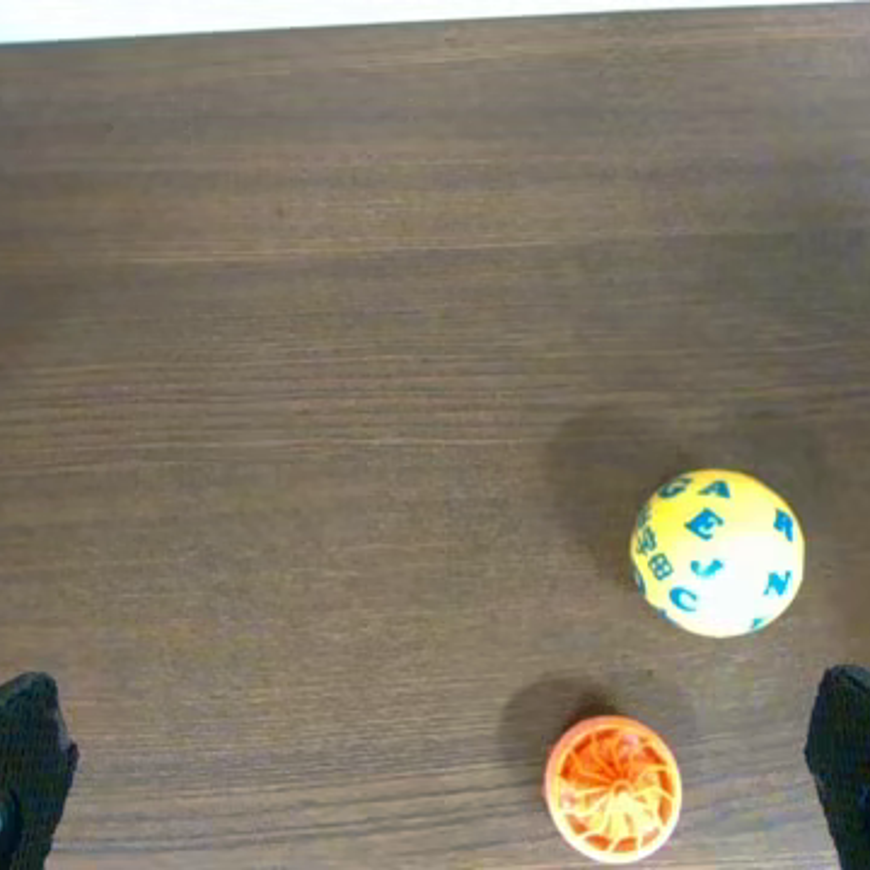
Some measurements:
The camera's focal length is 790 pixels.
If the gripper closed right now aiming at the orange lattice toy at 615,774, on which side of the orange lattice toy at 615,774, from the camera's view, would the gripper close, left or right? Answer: left
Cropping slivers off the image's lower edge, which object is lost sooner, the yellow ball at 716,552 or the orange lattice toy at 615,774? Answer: the orange lattice toy
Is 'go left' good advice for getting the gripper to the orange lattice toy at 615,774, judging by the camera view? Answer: no
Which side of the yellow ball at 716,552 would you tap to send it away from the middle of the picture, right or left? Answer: left
